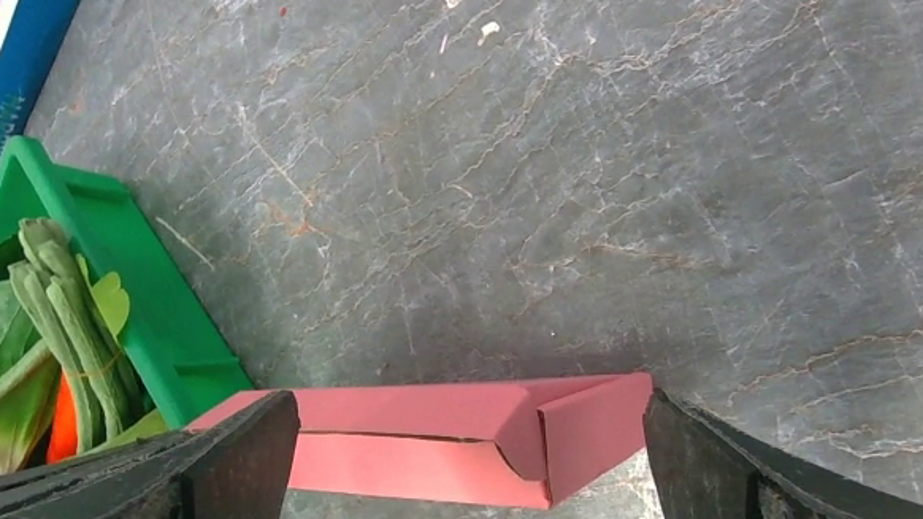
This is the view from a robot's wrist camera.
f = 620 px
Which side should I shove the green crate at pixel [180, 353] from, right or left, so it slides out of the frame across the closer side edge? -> right
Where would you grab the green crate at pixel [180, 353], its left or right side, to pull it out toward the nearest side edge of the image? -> left
